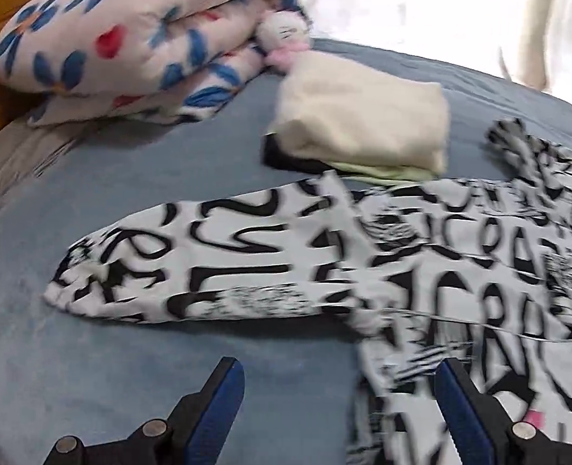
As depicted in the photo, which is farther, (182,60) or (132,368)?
(182,60)

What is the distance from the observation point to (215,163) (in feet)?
1.722

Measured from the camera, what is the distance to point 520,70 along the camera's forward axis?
934mm

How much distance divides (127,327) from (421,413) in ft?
0.919

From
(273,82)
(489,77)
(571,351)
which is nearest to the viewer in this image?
(571,351)

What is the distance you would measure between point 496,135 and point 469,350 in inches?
17.22

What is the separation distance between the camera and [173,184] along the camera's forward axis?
1.599 feet

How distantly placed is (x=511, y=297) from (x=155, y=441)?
1.190 ft

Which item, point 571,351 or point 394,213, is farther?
point 394,213

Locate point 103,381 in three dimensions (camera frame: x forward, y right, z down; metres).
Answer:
(0.247, -0.174, 0.127)

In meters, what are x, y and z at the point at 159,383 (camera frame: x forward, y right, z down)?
(0.251, -0.115, 0.125)

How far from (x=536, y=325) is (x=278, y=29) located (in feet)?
2.798

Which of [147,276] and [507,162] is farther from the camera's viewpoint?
[507,162]

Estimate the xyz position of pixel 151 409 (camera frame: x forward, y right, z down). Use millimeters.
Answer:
(232, -119, 141)

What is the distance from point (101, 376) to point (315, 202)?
299mm

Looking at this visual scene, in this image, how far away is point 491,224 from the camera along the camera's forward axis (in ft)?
1.253

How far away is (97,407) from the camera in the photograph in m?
0.228

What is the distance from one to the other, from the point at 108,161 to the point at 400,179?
1.719ft

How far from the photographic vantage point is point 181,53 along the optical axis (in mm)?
528

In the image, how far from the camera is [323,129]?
0.466 metres

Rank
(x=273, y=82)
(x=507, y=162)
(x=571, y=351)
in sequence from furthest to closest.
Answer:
(x=273, y=82) > (x=507, y=162) > (x=571, y=351)

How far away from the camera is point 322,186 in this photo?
1.292 feet

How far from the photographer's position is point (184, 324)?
0.295 m
